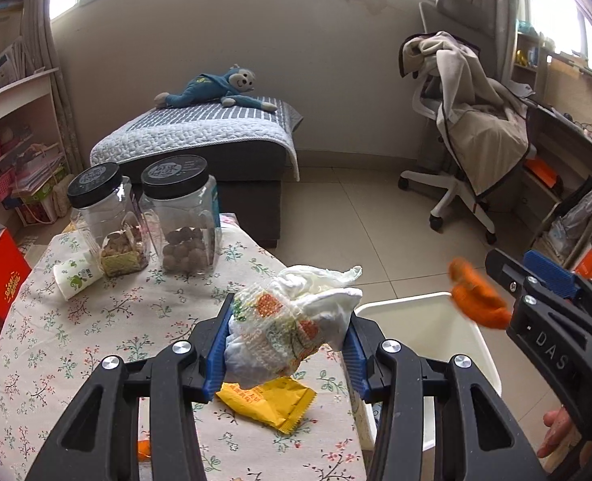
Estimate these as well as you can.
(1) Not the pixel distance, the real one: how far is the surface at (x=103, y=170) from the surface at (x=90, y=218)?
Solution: 3.0 in
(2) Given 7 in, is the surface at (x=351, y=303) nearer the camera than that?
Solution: Yep
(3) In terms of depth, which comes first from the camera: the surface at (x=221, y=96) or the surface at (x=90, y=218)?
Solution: The surface at (x=90, y=218)
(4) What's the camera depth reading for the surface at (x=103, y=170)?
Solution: 10.8 in
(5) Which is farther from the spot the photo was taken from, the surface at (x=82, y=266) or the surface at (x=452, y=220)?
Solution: The surface at (x=452, y=220)
